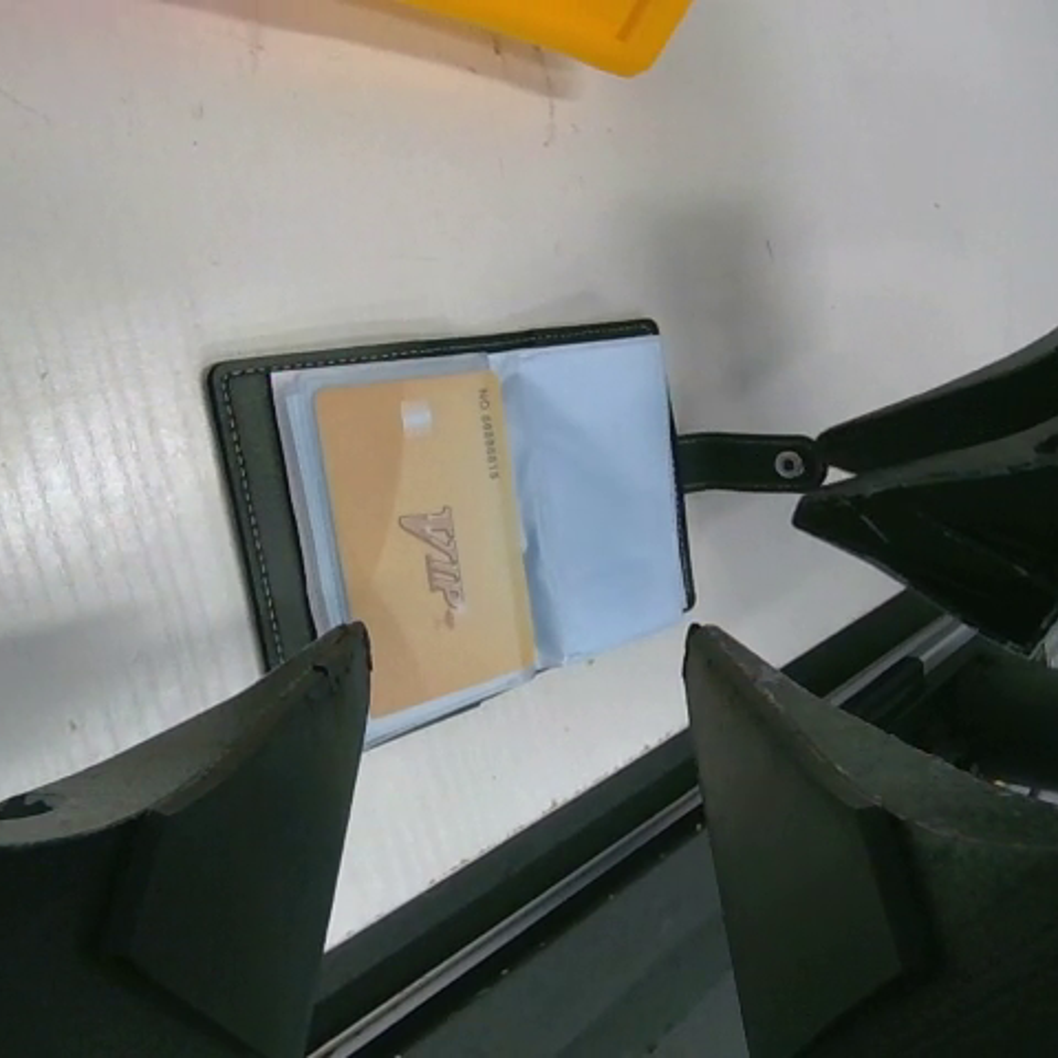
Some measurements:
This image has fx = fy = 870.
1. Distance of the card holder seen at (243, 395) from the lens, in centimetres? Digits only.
19.9
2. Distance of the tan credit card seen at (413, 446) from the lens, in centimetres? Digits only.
22.4
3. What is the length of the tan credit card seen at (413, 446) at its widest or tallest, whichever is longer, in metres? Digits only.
0.083
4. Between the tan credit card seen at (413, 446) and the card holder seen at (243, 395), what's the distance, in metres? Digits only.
0.044
